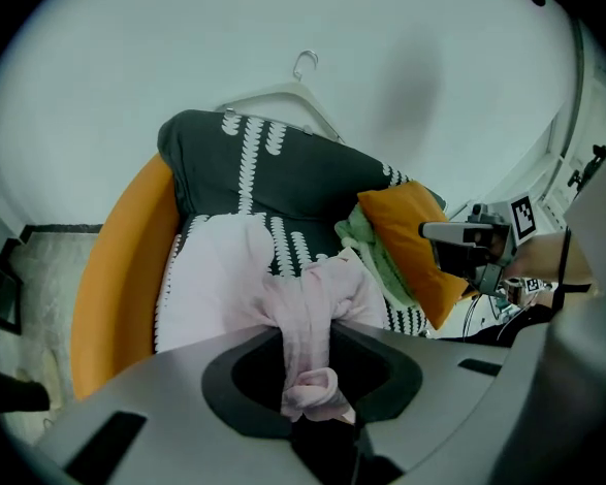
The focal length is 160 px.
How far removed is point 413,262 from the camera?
1.422 feet

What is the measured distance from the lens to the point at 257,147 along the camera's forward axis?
1.290ft

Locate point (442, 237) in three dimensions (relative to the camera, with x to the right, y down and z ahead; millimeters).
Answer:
(200, -8, 180)

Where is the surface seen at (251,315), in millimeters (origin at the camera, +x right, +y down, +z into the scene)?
(-34, 47, 93)

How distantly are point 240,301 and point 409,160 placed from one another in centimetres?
77.8

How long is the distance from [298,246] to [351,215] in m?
0.240

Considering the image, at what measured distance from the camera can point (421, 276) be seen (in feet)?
1.360

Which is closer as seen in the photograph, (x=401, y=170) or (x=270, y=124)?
(x=270, y=124)

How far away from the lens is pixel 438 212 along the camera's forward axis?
481mm

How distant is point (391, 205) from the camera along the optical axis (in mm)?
484

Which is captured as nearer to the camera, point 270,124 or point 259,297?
point 259,297

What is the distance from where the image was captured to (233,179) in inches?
16.86

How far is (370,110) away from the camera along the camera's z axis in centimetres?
38.6

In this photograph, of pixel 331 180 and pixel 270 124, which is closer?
pixel 270 124

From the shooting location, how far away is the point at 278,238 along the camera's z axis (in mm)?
504

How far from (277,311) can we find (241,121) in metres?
0.472

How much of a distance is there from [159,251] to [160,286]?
0.096 metres

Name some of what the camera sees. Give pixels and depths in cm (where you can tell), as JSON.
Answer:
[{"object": "cloth", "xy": [305, 313], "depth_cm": 9.5}, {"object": "wire hanger", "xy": [305, 65]}]
